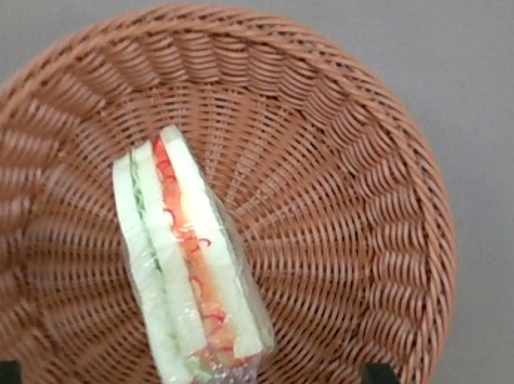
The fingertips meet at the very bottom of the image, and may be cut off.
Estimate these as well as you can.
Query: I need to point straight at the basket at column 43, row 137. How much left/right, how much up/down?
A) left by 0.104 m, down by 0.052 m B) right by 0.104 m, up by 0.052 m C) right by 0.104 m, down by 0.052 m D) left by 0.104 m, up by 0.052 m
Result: D) left by 0.104 m, up by 0.052 m
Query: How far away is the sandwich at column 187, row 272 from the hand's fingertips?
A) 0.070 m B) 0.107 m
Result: B) 0.107 m
